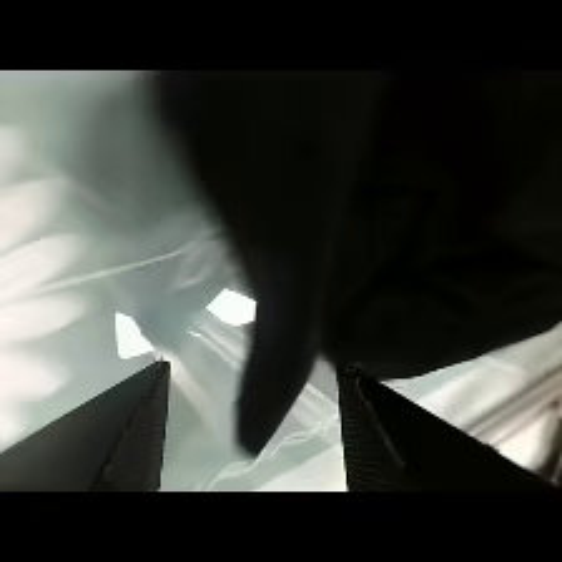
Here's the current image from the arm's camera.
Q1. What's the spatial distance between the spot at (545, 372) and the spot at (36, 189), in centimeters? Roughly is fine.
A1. Approximately 43cm.

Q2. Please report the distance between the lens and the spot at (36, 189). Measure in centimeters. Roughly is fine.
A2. About 17cm.

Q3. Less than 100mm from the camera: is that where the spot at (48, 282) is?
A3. nope

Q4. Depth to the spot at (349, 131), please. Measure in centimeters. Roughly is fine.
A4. 24cm or so.

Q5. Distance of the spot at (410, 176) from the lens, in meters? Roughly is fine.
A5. The spot at (410, 176) sits about 0.27m away.

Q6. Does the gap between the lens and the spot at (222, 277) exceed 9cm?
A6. yep

